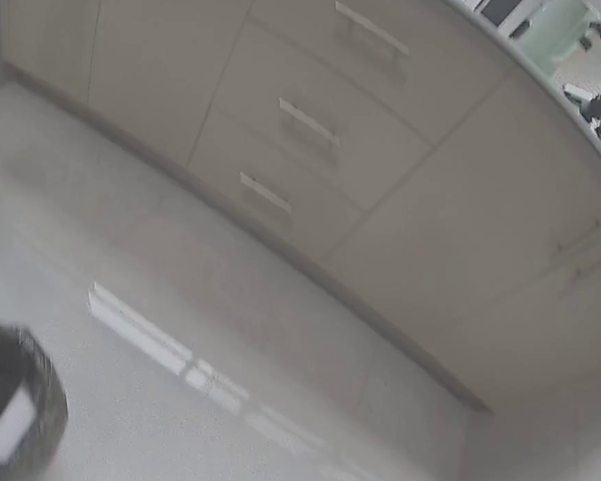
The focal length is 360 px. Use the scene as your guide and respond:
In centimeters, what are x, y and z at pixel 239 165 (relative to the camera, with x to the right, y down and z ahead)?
(-14.7, -18.7, 88.9)

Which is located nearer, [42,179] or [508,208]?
[508,208]

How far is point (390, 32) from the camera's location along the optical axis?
0.601 meters

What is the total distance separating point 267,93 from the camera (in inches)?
29.51

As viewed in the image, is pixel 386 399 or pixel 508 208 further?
pixel 386 399

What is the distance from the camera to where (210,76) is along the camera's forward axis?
77.0 cm

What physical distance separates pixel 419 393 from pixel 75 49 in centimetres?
144.6

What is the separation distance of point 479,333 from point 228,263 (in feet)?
2.303

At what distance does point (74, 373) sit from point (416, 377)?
1.020 m

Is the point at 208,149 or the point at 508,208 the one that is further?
the point at 208,149

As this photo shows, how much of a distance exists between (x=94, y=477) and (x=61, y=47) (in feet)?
3.613

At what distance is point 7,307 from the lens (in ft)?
2.009

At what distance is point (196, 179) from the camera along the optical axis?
1.050 meters

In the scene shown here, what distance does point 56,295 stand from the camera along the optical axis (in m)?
0.690

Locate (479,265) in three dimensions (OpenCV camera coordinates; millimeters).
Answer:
(401, 42, 780)

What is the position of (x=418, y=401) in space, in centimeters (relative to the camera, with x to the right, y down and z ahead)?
(39.9, 50.0, 106.6)

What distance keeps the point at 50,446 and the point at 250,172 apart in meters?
0.728

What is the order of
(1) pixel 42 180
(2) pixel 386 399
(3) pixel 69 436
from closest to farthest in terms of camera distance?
(3) pixel 69 436, (1) pixel 42 180, (2) pixel 386 399

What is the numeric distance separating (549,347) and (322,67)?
831 millimetres

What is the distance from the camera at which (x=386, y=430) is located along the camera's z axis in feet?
3.075

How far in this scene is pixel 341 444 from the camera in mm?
839

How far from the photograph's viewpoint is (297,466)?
2.436 ft

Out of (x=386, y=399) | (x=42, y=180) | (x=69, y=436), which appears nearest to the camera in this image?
(x=69, y=436)
